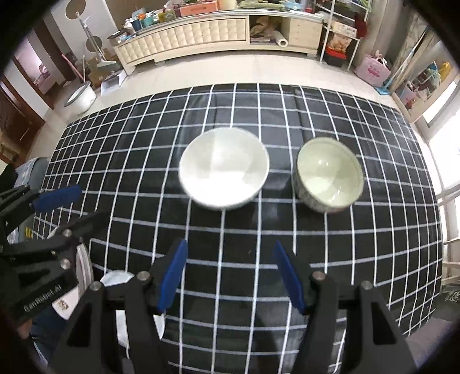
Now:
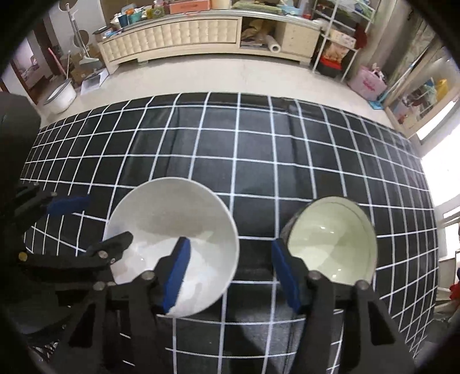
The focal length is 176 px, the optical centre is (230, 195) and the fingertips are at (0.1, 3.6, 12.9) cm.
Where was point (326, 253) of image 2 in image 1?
[329, 182]
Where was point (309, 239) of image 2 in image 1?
[315, 172]
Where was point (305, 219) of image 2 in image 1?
[310, 158]
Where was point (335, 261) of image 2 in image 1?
[336, 188]
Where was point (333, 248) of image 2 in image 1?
[333, 179]
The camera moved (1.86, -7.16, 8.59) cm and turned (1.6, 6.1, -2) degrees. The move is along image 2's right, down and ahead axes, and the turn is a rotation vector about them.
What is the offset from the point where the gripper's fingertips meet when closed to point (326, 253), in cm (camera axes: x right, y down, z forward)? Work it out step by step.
Match in image 1: (329, 182)
Lens distortion: too large to triangulate
Depth ≈ 17.2 cm
Right of the camera ≈ 11.0 cm
Down from the camera ≈ 6.6 cm
Offset = (right, down, depth) - fingertips = (11.0, 6.6, 17.2) - (0.1, 3.6, 12.9) = (10.9, 3.0, 4.3) cm
If I closed now, would that point be between the fingertips? no
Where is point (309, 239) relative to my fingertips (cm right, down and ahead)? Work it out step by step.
Match in image 1: (315, 172)
Lens distortion: too large to triangulate
Depth ≈ 17.5 cm
Right of the camera ≈ 8.6 cm
Down from the camera ≈ 4.8 cm
Offset = (right, down, depth) - fingertips = (8.6, 4.8, 17.5) - (0.1, 3.6, 12.9) = (8.5, 1.2, 4.6) cm
If I closed now, would that point be between the fingertips? no
